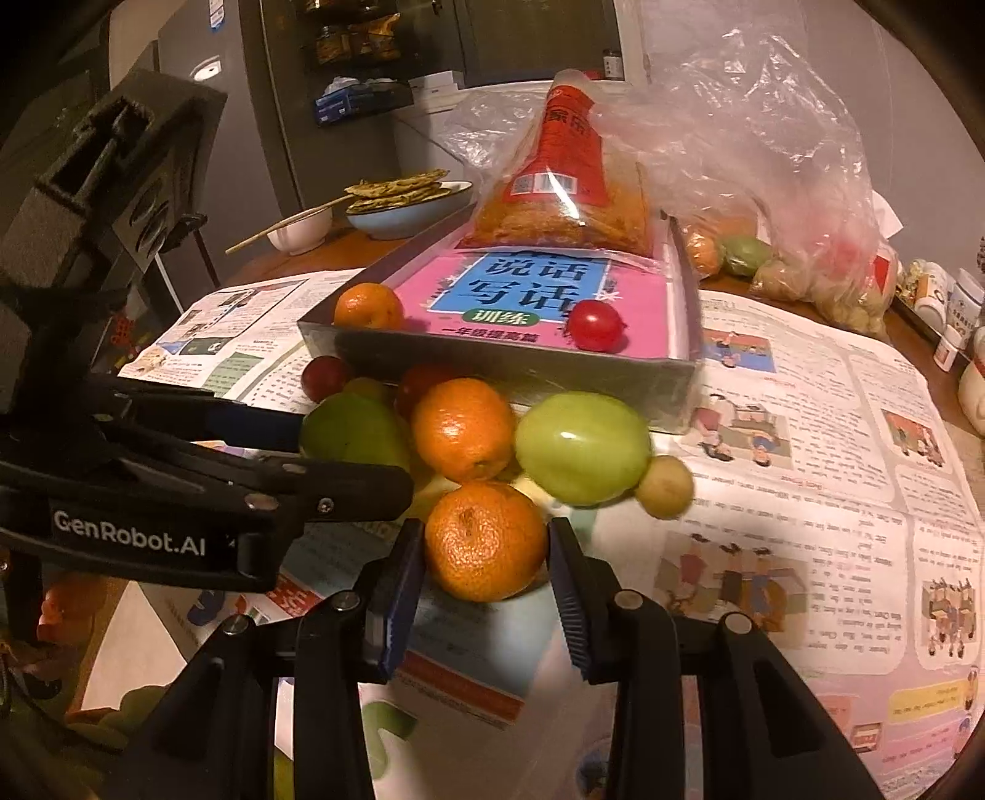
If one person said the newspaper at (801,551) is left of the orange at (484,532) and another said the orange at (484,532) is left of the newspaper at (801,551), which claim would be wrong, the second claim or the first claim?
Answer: The first claim
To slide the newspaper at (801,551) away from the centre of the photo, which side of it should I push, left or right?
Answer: Left
